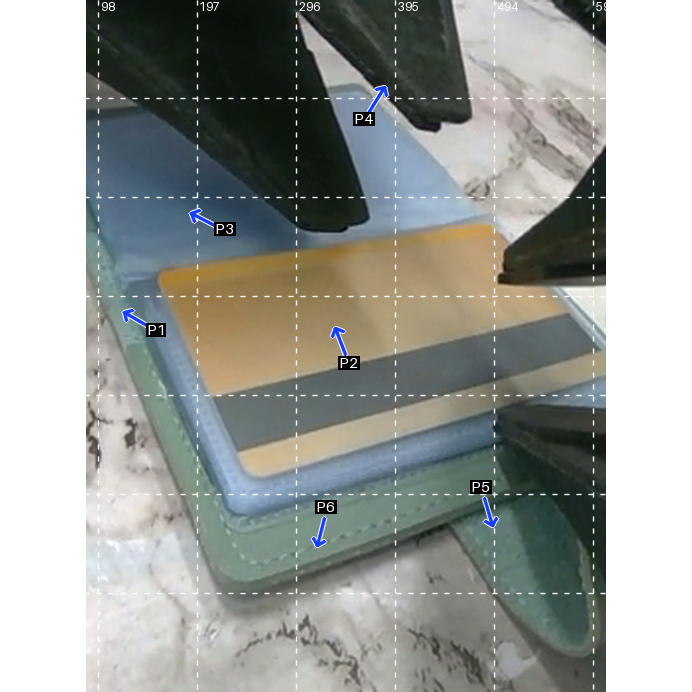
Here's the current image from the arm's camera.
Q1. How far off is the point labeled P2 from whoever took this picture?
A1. 0.159 metres

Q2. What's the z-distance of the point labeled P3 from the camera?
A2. 0.191 metres

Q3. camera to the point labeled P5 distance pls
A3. 0.140 metres

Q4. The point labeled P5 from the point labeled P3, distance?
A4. 0.105 metres

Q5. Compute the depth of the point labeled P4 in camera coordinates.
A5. 0.135 metres

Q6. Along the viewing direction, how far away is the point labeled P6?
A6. 0.128 metres

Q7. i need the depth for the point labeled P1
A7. 0.168 metres

